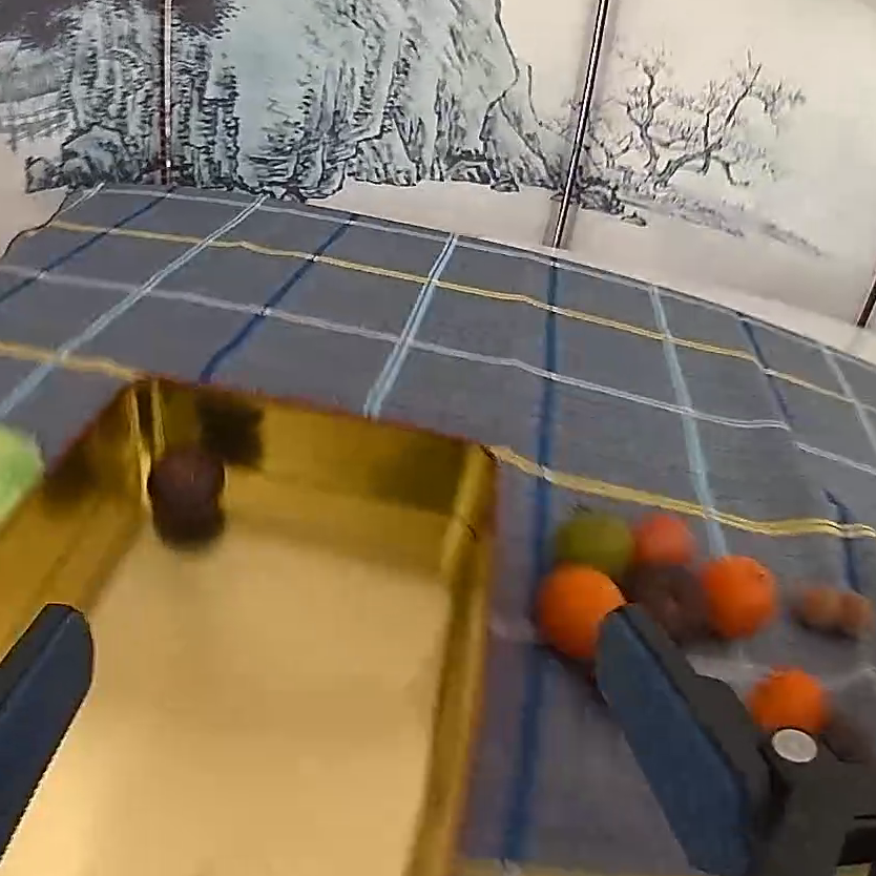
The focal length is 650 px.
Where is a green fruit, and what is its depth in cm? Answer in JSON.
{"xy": [591, 538], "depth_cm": 26.9}
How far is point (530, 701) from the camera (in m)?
0.233
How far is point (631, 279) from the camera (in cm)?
59.7
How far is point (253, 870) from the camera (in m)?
0.173
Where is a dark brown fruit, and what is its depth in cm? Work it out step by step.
Pixel: (189, 480)
Edges: (186, 447), (186, 544)
Size in the image = 544 - 447 = 97 px
Physical size ≈ 4.4 cm
Distance from the camera = focal length * physical size / size in the image = 650 * 4.4 / 97 = 29.5 cm
